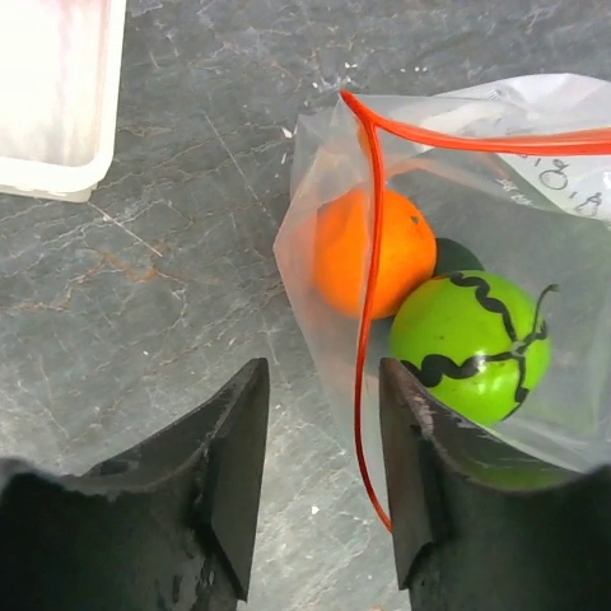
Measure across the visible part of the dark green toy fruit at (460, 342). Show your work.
Real size ≈ 8.0 cm
Endpoints: (393, 327), (549, 363)
Size in pixels = √((549 - 393)² + (363 - 327)²) = 160 px
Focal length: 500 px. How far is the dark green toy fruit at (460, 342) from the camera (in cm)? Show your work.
Distance = focal length · real size / size in pixels = 500 · 8.0 / 160 = 25.0 cm
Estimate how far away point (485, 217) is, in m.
0.398
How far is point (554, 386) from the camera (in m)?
0.422
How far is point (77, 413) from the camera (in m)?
0.268
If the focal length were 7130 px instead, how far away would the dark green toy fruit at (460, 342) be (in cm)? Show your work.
Distance = focal length · real size / size in pixels = 7130 · 8.0 / 160 = 356.5 cm
